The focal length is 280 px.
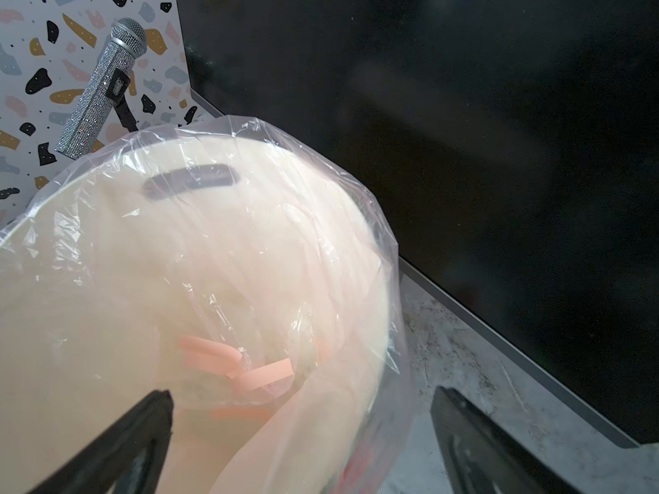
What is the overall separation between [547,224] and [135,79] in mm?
778

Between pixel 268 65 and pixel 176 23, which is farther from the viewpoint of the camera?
pixel 176 23

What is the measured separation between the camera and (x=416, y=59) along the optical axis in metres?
0.205

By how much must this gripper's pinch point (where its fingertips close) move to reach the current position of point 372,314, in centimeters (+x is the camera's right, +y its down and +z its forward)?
(3.2, -1.4, 6.6)

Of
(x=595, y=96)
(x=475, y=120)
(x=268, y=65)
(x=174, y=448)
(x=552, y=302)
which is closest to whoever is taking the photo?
(x=595, y=96)

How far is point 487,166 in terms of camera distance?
0.206 m

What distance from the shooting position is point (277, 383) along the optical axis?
1.105 feet

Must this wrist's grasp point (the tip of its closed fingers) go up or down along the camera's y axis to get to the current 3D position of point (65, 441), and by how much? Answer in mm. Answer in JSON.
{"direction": "down", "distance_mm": 80}

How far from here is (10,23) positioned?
39.9 cm

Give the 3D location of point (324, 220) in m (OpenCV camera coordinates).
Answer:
(-0.005, -0.021, 0.243)

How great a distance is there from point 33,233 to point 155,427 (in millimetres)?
194

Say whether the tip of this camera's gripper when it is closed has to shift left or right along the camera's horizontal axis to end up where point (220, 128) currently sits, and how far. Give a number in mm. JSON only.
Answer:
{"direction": "left", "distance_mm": 83}

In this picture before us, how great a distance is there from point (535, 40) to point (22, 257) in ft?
1.125

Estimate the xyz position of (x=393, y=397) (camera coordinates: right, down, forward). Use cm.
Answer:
(3.0, 6.6, 13.5)

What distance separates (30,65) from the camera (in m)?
0.438

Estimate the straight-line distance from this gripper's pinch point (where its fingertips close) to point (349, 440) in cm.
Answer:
5.1

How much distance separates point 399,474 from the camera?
372 mm

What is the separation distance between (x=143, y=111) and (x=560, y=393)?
0.861 metres

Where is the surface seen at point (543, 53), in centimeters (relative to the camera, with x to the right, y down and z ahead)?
(11.5, -9.8, 16.1)

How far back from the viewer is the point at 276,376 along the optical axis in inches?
13.35

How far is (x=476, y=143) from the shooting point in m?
0.204

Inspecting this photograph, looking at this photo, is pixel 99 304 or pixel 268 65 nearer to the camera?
pixel 99 304

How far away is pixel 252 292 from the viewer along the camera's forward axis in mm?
326

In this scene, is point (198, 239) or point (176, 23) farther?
point (176, 23)

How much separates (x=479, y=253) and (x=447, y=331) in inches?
10.66

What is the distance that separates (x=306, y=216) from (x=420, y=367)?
31.7 centimetres

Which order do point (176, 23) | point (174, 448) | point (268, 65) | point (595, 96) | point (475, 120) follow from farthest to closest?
1. point (176, 23)
2. point (268, 65)
3. point (174, 448)
4. point (475, 120)
5. point (595, 96)
